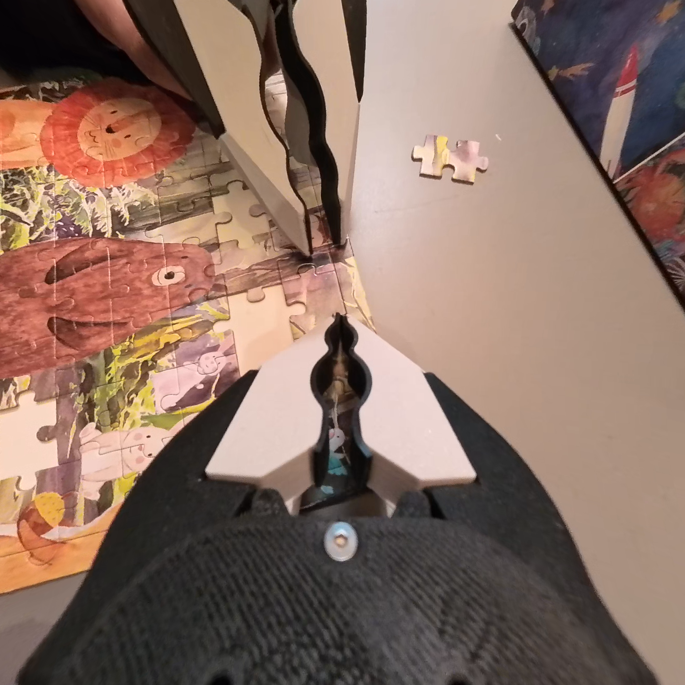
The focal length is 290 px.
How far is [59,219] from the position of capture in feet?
0.570

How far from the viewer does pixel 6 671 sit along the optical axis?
0.404 feet

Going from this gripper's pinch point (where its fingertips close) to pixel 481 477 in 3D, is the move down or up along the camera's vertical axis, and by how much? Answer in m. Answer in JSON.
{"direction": "down", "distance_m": 0.045}

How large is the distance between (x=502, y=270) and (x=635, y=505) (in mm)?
132

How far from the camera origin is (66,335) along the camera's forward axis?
0.157 meters

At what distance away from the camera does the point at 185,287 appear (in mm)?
164

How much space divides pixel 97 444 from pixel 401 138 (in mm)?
249

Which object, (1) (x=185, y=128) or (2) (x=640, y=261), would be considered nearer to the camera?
(2) (x=640, y=261)

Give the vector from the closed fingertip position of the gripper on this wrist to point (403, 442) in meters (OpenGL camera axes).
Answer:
(0.015, -0.039, 0.081)

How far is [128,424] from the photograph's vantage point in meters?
0.146

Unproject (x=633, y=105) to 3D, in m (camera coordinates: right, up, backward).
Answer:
(0.163, 0.133, -0.161)

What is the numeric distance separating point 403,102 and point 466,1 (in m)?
0.109

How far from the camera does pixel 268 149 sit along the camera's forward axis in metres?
0.125

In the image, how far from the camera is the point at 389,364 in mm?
98

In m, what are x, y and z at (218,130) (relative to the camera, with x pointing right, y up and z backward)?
(-0.050, 0.085, -0.116)

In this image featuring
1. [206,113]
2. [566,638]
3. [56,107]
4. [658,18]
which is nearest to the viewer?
[566,638]

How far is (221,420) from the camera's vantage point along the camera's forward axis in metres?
0.077

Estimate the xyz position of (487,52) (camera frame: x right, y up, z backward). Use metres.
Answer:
(0.103, 0.207, -0.205)

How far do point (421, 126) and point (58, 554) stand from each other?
309mm

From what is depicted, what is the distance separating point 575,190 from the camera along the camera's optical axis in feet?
0.584

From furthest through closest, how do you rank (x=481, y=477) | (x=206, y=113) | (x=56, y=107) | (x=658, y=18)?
(x=56, y=107), (x=658, y=18), (x=206, y=113), (x=481, y=477)

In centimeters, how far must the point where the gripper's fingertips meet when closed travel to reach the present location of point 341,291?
1.8

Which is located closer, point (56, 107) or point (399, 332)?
point (399, 332)

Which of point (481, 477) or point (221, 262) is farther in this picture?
point (221, 262)

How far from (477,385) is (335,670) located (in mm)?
136

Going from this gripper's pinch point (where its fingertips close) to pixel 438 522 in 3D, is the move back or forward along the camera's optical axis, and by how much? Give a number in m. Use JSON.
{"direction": "back", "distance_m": 0.100}

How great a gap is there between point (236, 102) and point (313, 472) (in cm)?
14.0
